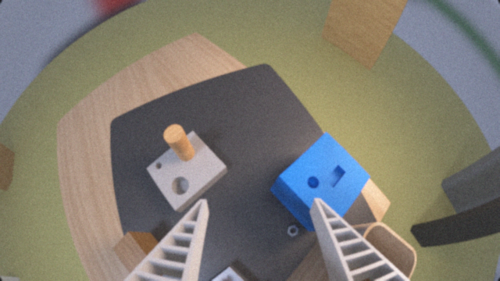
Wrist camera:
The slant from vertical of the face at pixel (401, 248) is 0 deg.
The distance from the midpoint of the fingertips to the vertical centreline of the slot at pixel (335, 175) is 0.12 m.
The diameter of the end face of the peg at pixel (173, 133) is 0.03 m.
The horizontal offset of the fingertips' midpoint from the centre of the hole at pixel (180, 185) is 0.12 m.
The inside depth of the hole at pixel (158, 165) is 0.01 m.
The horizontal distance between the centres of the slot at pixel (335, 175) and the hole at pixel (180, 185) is 0.22 m.
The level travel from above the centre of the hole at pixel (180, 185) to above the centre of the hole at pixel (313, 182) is 0.18 m.
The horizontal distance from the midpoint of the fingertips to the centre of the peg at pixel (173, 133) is 0.14 m.
